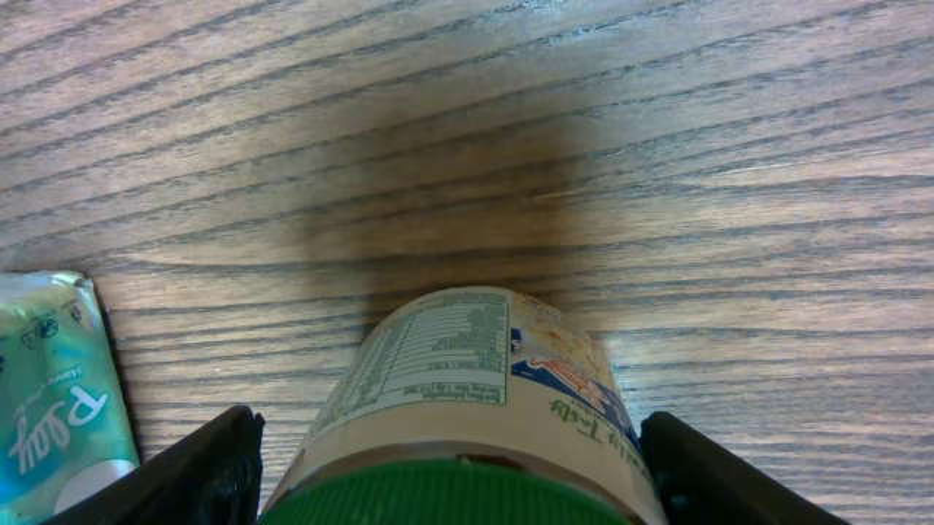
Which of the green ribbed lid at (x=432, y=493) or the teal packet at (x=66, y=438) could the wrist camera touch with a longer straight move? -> The teal packet.
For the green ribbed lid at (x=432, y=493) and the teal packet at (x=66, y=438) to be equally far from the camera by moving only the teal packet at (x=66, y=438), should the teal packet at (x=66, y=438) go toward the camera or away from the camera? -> Toward the camera.
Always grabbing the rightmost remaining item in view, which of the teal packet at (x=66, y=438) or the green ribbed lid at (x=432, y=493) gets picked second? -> The teal packet.
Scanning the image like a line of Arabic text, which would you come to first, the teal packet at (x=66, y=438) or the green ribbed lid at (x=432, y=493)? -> The green ribbed lid.
